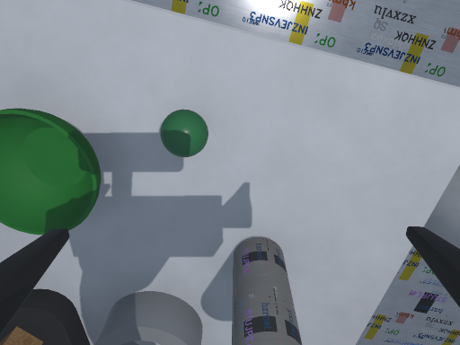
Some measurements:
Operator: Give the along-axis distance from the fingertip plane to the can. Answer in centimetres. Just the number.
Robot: 10.7
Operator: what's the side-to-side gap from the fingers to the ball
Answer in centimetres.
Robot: left 3.9
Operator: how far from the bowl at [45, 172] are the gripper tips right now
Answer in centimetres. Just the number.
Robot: 26.7
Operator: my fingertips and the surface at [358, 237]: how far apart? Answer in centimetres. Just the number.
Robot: 26.6
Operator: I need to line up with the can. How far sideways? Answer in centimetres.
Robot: right 2.3
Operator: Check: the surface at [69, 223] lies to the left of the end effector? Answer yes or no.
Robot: Yes
